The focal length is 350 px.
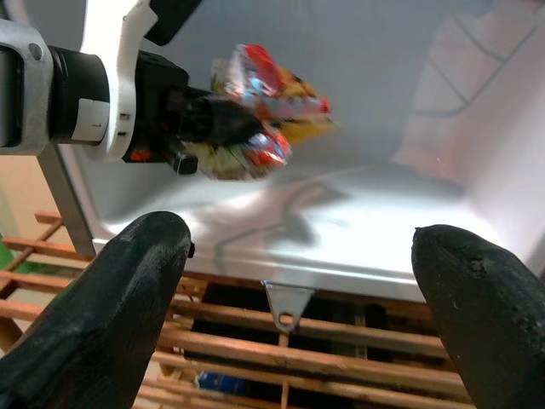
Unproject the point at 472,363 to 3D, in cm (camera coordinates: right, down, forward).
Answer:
(4.3, 3.5, 7.5)

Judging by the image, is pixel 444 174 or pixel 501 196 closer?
pixel 501 196

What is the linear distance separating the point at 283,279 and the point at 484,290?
0.237 metres

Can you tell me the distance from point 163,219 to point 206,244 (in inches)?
8.61

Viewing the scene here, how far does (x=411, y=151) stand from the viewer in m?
0.415

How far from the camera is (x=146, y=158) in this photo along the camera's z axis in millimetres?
196

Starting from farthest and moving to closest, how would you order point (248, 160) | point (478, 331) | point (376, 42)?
point (376, 42)
point (248, 160)
point (478, 331)

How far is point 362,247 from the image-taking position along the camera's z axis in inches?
11.71

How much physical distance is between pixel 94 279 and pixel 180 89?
0.156 m

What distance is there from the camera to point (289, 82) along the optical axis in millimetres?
272

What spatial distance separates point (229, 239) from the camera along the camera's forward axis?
30.1cm

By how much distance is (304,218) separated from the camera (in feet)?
1.064

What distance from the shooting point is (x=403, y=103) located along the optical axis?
39.5 centimetres

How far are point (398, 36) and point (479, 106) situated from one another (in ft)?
0.369

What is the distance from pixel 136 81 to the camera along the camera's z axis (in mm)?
176

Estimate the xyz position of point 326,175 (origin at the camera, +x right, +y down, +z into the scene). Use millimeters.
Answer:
(59, -26, 385)

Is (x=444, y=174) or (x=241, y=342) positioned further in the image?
(x=444, y=174)

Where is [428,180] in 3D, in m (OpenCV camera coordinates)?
(0.174, -0.022, 0.386)

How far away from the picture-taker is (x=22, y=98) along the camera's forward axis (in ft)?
0.460

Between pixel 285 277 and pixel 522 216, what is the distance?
0.194 m

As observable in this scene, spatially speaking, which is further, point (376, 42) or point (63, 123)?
point (376, 42)

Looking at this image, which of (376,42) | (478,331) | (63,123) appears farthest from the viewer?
(376,42)

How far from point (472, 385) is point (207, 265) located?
0.252 m
